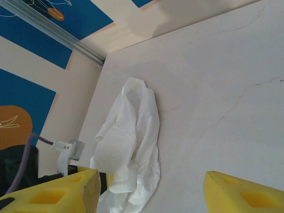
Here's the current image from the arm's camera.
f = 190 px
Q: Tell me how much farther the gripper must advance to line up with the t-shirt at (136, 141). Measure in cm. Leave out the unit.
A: 31.6
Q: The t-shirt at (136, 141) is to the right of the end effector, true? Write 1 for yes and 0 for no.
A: 0
